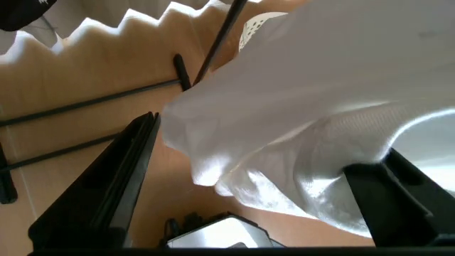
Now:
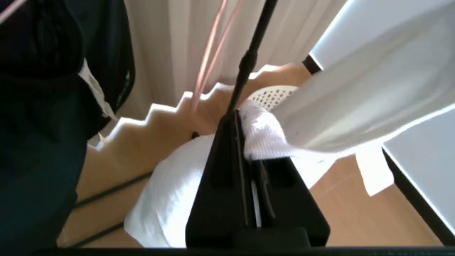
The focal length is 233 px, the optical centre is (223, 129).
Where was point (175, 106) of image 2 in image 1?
[158, 18]
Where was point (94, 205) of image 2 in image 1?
[50, 120]
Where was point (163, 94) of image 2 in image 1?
[143, 0]
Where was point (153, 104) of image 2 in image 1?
[129, 10]
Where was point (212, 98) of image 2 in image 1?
[204, 17]
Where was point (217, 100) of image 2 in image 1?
[210, 20]
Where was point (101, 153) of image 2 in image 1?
[59, 59]
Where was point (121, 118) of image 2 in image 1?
[86, 18]
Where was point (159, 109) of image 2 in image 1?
[137, 18]
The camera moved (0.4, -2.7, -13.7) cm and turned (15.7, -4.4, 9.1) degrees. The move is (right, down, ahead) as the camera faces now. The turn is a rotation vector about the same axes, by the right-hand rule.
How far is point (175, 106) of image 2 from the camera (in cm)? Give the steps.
In image 1: (158, 18)
Lens distortion: small
Corrected for the turn = (158, 18) rotated by (-15.7, 4.4, -9.1) degrees = (171, 99)
Disparity in y = 99 - 106 = -7 px, too small to triangulate
Depth ≈ 127.9 cm
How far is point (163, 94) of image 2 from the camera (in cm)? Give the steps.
In image 1: (143, 0)
Lens distortion: small
Corrected for the turn = (143, 0) rotated by (-15.7, 4.4, -9.1) degrees = (157, 87)
Disparity in y = 87 - 94 = -7 px, too small to triangulate
Depth ≈ 117.4 cm
